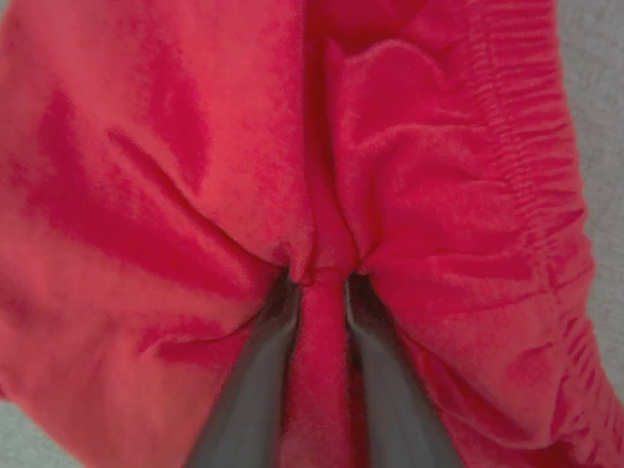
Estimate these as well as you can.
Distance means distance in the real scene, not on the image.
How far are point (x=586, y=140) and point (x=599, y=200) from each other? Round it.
2 centimetres
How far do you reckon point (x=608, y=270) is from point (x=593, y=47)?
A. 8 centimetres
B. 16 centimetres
A
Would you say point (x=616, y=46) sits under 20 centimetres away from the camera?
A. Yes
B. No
A
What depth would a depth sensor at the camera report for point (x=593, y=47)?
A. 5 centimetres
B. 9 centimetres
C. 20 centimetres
B
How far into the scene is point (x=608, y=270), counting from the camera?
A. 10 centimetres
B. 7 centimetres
A
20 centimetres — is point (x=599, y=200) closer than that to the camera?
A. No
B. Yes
B
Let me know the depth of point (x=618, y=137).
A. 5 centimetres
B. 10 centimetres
B
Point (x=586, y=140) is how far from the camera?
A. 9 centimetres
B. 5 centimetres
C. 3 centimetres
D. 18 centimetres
A
